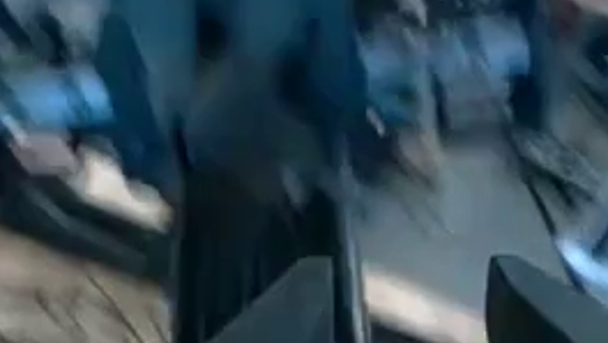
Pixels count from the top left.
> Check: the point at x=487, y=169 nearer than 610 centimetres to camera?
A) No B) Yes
B
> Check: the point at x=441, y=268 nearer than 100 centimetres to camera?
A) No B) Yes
A
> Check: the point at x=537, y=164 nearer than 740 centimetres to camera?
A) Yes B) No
A
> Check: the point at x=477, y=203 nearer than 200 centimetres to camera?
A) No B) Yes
A
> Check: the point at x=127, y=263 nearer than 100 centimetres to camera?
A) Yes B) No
A
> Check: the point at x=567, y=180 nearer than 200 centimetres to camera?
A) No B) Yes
A
